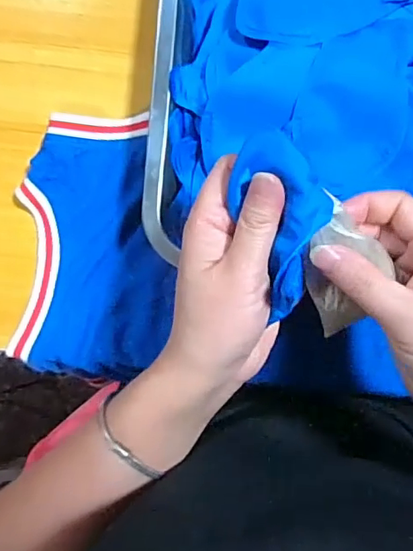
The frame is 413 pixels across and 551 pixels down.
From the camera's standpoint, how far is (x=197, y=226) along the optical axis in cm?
25.6

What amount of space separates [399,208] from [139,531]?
225mm

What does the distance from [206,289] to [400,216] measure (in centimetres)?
10.6

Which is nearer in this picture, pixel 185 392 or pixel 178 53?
pixel 185 392

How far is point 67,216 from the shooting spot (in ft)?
1.25

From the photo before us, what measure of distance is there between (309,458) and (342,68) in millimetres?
248

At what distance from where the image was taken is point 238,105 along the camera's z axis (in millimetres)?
313

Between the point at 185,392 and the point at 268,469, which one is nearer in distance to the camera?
the point at 185,392

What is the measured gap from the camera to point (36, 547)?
28.6 cm

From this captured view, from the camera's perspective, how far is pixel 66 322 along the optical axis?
38.4cm

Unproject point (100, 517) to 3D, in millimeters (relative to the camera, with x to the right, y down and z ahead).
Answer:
(-54, 129, 293)

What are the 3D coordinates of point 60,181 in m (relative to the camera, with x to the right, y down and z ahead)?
(-0.099, -0.069, 0.380)

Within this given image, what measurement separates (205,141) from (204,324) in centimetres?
13.0

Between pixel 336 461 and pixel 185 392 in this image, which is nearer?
pixel 185 392

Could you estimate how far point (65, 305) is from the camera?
0.38 m

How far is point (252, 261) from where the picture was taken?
0.24m

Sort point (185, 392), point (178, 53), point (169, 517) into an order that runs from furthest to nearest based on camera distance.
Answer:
point (178, 53) > point (169, 517) > point (185, 392)

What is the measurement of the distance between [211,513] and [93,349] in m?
0.14

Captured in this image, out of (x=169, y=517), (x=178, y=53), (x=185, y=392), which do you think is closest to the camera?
(x=185, y=392)

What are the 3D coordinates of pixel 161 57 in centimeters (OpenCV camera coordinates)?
(-2.7, -14.3, 33.2)

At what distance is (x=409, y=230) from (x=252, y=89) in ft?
0.45

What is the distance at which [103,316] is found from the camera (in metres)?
0.38

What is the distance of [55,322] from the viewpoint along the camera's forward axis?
15.18 inches
